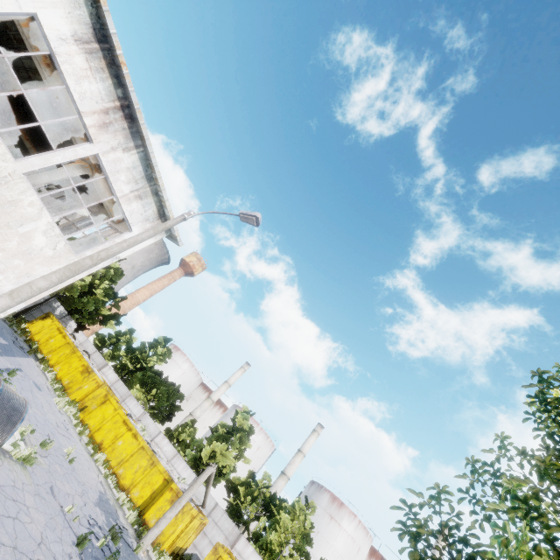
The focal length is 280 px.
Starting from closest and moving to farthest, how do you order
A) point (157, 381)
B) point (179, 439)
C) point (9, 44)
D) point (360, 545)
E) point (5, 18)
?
point (5, 18), point (9, 44), point (157, 381), point (179, 439), point (360, 545)

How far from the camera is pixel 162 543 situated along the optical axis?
640 inches

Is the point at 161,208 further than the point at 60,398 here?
No

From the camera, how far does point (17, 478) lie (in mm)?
9141

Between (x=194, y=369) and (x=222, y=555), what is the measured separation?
56.5m

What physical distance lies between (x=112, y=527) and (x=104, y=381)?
20079 mm

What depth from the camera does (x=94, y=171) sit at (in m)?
14.0

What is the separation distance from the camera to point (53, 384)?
72.8 ft

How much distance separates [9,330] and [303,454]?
49.5m

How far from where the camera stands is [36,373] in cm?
2066

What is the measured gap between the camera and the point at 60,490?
441 inches

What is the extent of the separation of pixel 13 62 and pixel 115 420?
25592 mm

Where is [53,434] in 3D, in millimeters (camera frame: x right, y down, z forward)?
(-12067, 8239, 14938)

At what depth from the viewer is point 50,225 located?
1108cm

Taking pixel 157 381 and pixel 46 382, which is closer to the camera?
pixel 46 382

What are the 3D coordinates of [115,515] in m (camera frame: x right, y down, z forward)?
(-8.53, 12.20, 14.48)

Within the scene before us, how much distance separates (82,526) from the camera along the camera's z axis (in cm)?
1073

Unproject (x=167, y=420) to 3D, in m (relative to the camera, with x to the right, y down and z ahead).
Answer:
(-14.27, 17.82, 35.53)

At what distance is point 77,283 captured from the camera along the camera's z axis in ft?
94.9

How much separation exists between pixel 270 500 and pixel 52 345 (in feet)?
86.2

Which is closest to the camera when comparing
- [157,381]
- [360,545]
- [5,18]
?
[5,18]

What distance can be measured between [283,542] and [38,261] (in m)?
26.0

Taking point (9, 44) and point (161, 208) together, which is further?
point (9, 44)
